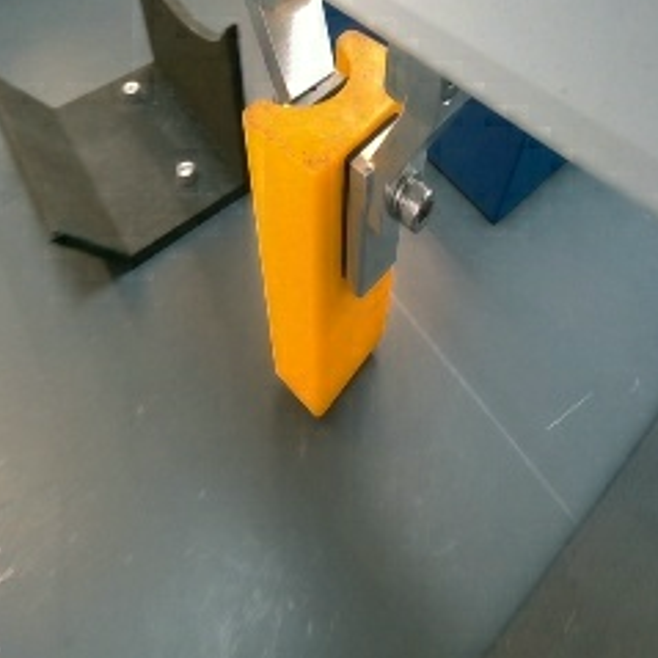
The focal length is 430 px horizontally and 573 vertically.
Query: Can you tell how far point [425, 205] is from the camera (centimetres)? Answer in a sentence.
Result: From where the picture was taken, point [425, 205] is about 12.1 centimeters away.
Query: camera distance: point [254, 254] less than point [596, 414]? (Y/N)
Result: N
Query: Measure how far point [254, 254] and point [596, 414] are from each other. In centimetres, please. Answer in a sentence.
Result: The vector from point [254, 254] to point [596, 414] has a length of 18.0 centimeters.
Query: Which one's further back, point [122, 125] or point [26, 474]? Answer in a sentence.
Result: Between point [122, 125] and point [26, 474], the object deeper in the scene is point [122, 125].
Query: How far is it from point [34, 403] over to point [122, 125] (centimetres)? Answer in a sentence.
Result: The straight-line distance between point [34, 403] and point [122, 125] is 14.4 centimeters.
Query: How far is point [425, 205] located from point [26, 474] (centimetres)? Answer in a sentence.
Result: The distance of point [425, 205] from point [26, 474] is about 18.3 centimeters.
